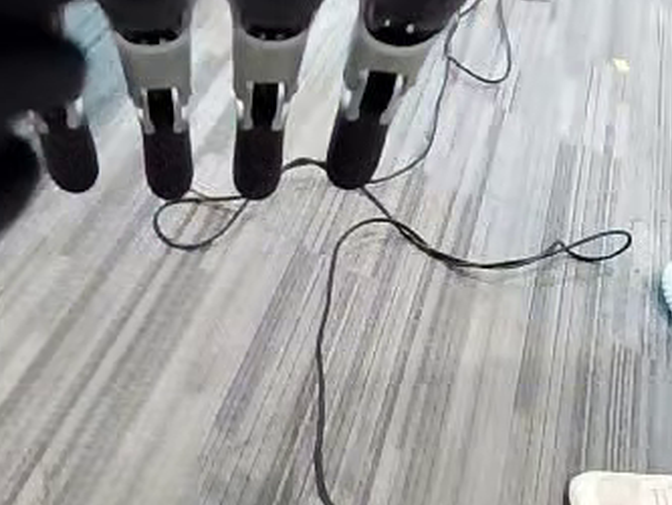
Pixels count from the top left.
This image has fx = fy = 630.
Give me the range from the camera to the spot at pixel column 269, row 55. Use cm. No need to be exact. Roughly 15 centimetres from the viewpoint.
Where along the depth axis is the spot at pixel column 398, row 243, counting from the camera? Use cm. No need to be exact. 89 centimetres from the camera.
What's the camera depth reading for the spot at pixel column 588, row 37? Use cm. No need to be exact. It's 138 centimetres away.
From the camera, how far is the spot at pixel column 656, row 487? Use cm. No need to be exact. That's 73 centimetres.
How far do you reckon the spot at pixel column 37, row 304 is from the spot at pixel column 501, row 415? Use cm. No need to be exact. Straight line: 56 centimetres.
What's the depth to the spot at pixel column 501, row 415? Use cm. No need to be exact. It's about 78 centimetres away.
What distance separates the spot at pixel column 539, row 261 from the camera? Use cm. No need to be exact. Estimated at 96 centimetres.
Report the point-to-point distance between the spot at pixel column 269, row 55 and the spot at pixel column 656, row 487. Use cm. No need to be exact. ~75 centimetres
